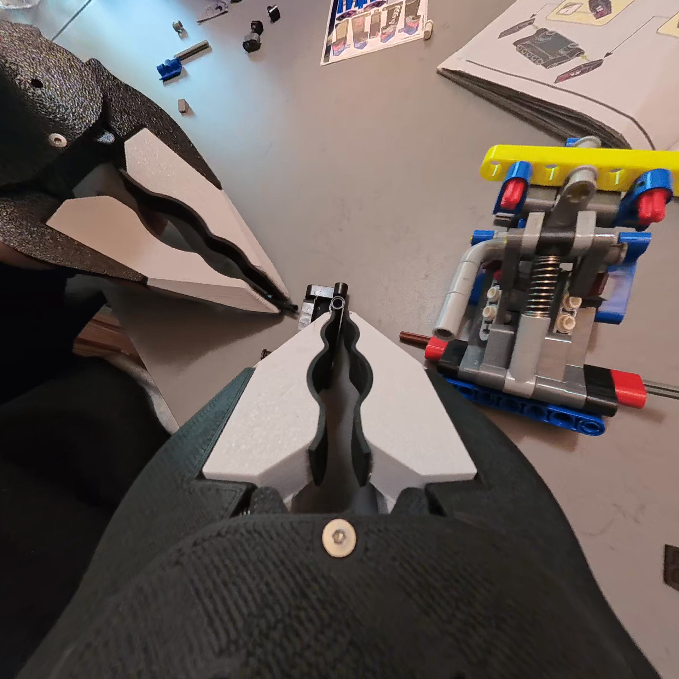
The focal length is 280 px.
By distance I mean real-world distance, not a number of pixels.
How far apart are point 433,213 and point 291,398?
0.441 ft

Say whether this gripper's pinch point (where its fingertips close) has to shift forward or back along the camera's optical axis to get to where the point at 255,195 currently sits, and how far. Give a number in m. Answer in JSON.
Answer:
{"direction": "forward", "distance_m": 0.051}

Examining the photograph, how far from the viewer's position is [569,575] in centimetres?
4.9

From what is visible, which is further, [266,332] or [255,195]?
[255,195]

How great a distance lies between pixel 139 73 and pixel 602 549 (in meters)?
0.513

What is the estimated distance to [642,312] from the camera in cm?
11.9

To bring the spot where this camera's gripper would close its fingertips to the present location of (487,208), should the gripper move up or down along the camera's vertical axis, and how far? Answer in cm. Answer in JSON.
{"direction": "up", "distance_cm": 5.5}

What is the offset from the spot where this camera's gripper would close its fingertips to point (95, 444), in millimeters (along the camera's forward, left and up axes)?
(35, 161, -84)

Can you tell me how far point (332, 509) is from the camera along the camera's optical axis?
133mm

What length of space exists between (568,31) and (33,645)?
1.316ft

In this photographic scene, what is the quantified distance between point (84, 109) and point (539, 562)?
0.695 feet

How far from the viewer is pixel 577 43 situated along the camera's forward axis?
0.150m

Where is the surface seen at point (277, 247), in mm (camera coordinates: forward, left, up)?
(185, 40, 60)

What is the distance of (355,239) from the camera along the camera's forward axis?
0.558 feet

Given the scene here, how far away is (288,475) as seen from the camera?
6.8 centimetres

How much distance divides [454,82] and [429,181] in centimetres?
7.8

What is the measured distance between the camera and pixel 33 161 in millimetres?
113

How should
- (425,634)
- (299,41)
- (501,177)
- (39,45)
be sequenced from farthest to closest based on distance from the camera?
(299,41) > (39,45) > (501,177) > (425,634)

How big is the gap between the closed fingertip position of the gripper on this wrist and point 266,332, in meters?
0.048

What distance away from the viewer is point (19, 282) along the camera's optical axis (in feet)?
0.713

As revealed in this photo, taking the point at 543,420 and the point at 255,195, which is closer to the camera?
the point at 543,420

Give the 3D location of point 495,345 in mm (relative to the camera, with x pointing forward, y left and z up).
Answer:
(102, -56, -2)

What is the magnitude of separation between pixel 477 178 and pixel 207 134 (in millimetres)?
221

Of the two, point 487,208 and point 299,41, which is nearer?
point 487,208

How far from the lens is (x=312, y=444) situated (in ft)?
0.230

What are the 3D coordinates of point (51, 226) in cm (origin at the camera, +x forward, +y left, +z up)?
(11.7, 11.8, 4.6)

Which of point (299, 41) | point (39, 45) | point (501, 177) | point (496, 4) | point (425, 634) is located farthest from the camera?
point (299, 41)
